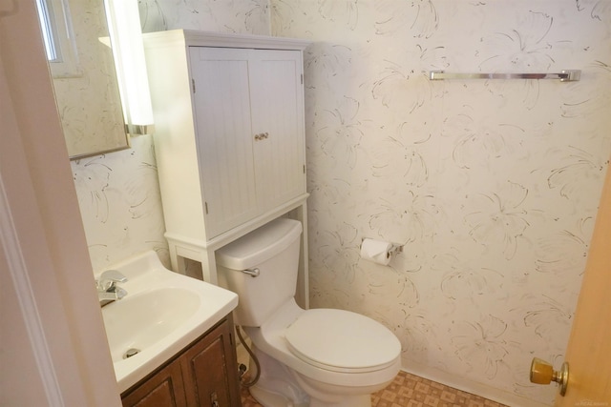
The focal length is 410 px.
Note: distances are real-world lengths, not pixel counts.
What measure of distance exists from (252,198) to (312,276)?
0.79 m

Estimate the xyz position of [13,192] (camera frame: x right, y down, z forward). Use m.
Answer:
(-0.30, -0.01, 0.42)

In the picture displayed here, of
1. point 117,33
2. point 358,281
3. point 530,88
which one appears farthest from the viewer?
point 358,281

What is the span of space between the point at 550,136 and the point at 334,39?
96 cm

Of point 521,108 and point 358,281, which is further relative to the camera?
point 358,281

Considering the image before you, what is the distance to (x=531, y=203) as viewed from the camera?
1593 mm

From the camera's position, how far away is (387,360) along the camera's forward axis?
1517 mm

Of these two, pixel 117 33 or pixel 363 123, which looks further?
pixel 363 123

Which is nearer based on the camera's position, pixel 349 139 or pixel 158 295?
pixel 158 295

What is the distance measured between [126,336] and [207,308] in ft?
0.95

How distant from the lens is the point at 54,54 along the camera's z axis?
3.71 ft

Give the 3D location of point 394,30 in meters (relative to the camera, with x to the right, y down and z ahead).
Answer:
(0.36, -0.71, 1.65)

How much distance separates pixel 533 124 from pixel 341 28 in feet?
2.87

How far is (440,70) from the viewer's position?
1.61 metres

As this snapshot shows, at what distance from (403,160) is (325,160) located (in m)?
0.39

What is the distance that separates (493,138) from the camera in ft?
5.23

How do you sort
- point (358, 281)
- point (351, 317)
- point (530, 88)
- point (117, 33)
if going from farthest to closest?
point (358, 281) → point (351, 317) → point (530, 88) → point (117, 33)

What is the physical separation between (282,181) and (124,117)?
0.70m

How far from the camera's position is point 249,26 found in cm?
180

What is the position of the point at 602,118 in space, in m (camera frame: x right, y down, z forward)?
(1.03, -0.30, 1.41)

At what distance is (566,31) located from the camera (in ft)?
4.54

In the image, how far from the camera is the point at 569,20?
1371 millimetres

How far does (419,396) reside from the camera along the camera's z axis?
194cm
